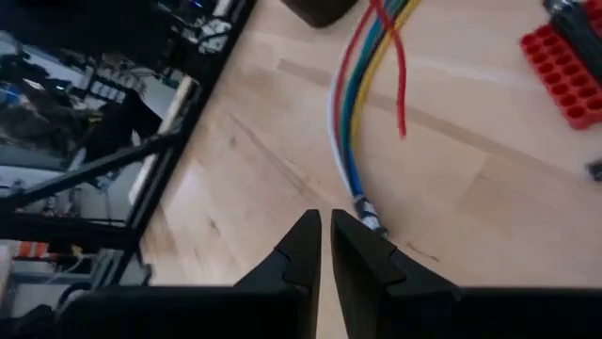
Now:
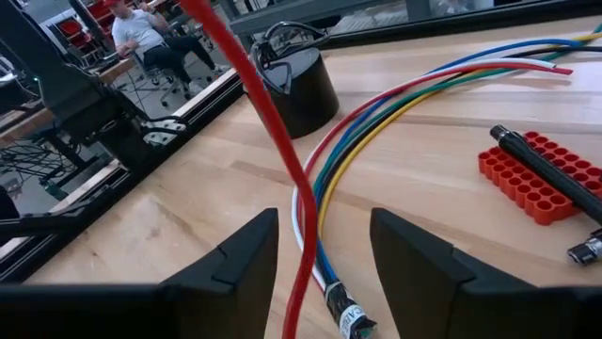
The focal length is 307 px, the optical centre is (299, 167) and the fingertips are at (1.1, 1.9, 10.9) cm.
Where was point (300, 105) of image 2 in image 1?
out of view
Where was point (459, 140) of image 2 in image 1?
[513, 8]
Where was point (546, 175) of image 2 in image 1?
[594, 68]
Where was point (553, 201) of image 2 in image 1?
[588, 106]
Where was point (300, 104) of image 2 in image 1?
out of view
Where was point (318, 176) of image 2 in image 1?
[352, 74]
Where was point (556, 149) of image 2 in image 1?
out of view
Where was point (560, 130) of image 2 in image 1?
out of view
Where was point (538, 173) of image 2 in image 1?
[586, 65]
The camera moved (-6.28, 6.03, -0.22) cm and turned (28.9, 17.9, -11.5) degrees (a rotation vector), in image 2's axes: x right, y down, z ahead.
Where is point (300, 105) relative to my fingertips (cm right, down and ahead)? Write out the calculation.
In image 1: out of view, so can't triangulate
Estimated depth ≈ 35.9 cm
Right of the camera = (x - centre x) · depth / focal length = (300 - 299) · 35.9 / 307 = 0.1 cm
Down from the camera = (y - centre y) · depth / focal length = (105 - 167) · 35.9 / 307 = -7.3 cm
Offset = (right, down, depth) - fingertips = (0.1, -7.3, 35.9) - (1.1, 1.9, 10.9) = (-1.0, -9.2, 25.0) cm
Between the fingers? no
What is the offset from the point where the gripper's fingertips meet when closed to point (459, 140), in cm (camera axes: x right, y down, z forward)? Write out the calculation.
In image 1: (513, 8)
Lens distortion: small
Corrected for the turn = (513, 8) rotated by (-28.9, -17.9, 11.5) degrees = (388, 211)
Parallax in x = 388 - 459 = -71 px
Pixels from centre = 388 - 299 = 89 px
Depth = (focal length · move right - pixels from centre · move ahead) / parallax = (307 · (-6.28) - 89 · (-0.22)) / (-71) = (-1927.96 - (-19.58)) / (-71) = -1908.38 / (-71) = 26.9 cm
Right of the camera = (x - centre x) · depth / focal length = (459 - 299) · 26.9 / 307 = 14.0 cm
Down from the camera = (y - centre y) · depth / focal length = (140 - 167) · 26.9 / 307 = -2.4 cm
Offset = (right, down, depth) - fingertips = (14.0, -2.4, 26.9) - (1.1, 1.9, 10.9) = (12.9, -4.3, 16.0) cm
Between the fingers? no
